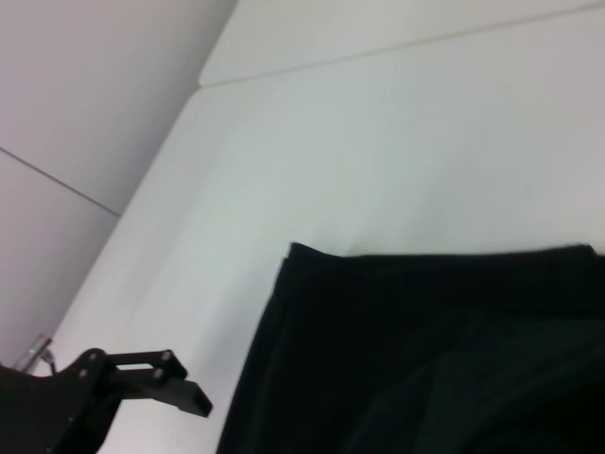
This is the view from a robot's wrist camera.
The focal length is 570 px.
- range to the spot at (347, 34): 22.7 inches
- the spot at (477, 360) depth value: 11.8 inches
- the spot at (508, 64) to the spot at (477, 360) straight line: 8.4 inches
